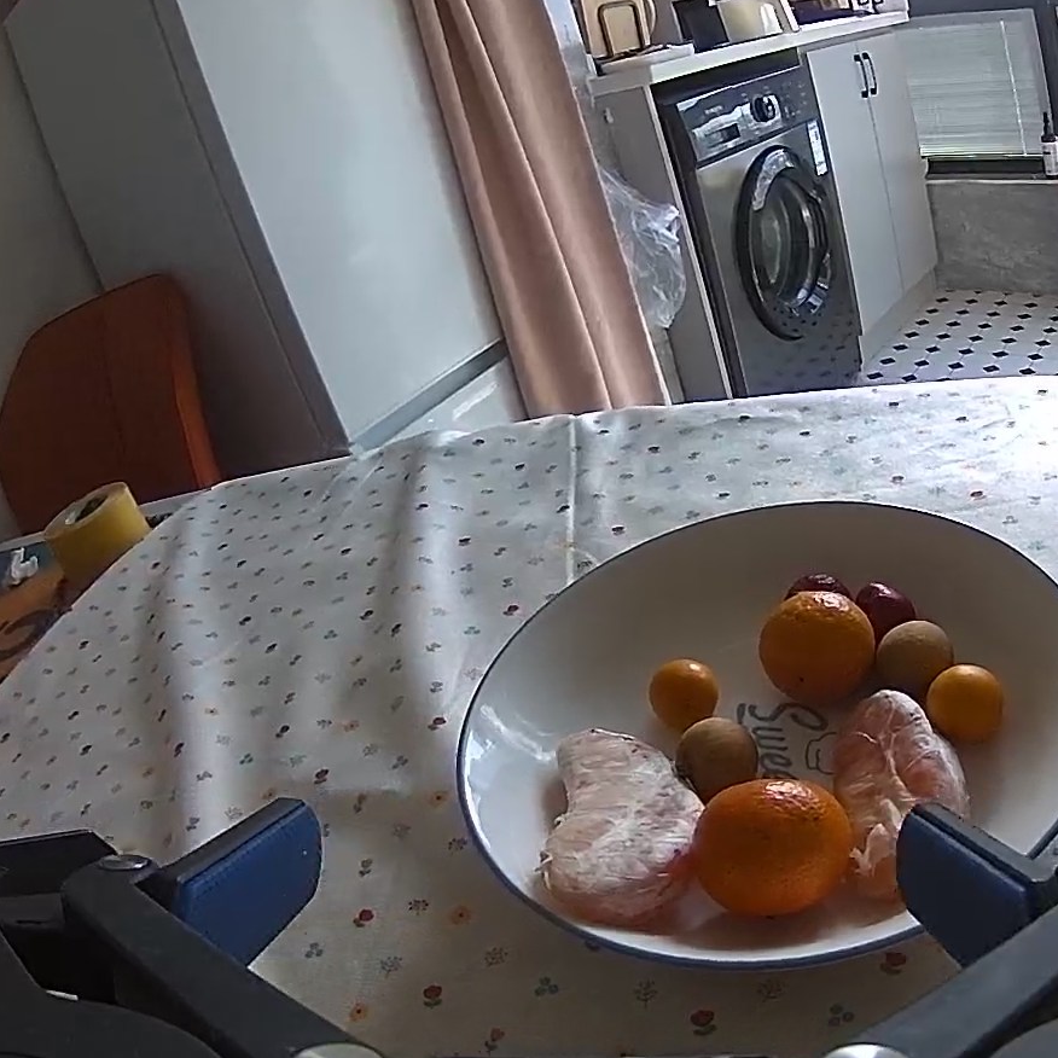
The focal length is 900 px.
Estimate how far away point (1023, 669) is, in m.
0.270
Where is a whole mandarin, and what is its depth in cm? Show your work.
Pixel: (774, 847)
Edges: (691, 849), (854, 849)
Apparent size = 854 - 691 = 163 px
Actual size ≈ 4.4 cm
Depth = focal length * actual size / apparent size = 900 * 4.4 / 163 = 24.3 cm
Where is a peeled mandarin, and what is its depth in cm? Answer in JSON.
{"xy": [899, 768], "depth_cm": 24.8}
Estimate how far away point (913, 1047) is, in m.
0.059
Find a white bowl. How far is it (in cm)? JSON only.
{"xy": [1050, 617], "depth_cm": 26.9}
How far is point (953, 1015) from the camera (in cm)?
6.2
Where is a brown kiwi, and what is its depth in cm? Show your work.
Pixel: (718, 756)
Edges: (680, 772), (751, 738)
Apparent size = sqrt((751 - 680)^2 + (772 - 738)^2) = 79 px
Actual size ≈ 2.5 cm
Depth = focal length * actual size / apparent size = 900 * 2.5 / 79 = 28.5 cm
